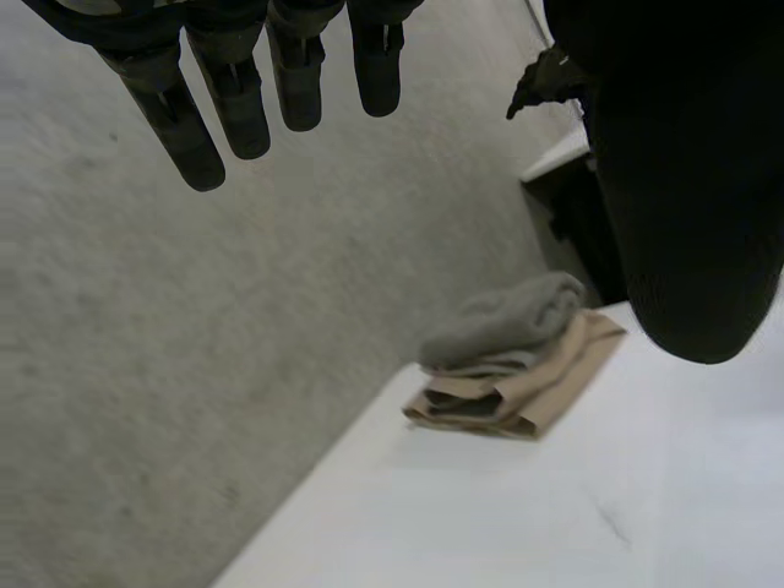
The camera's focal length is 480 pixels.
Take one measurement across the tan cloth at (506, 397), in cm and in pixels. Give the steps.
Physical size ≈ 25.0 cm
Endpoints: (442, 427), (615, 347)
Apparent size = √((615 - 442)² + (427 - 347)²) = 191 px
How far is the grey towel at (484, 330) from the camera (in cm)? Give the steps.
Physical size ≈ 22.5 cm
Endpoints: (421, 350), (582, 301)
Apparent size = √((582 - 421)² + (350 - 301)²) = 168 px
Depth = focal length · physical size / apparent size = 480 · 22.5 / 168 = 64.3 cm
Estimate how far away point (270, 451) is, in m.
0.74
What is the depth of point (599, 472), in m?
0.44
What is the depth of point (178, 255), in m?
0.72
